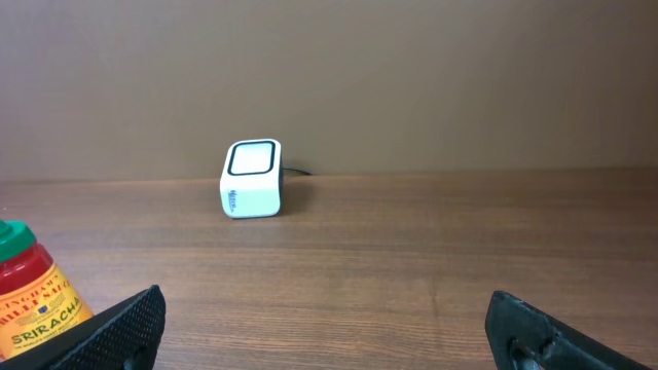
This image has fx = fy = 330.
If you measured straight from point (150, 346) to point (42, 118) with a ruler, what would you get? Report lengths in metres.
0.788
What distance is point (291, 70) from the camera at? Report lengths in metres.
0.568
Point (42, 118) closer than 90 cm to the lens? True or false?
True.
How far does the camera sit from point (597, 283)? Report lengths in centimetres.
34.3
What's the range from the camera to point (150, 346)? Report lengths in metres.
0.087
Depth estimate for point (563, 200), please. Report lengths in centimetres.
49.7
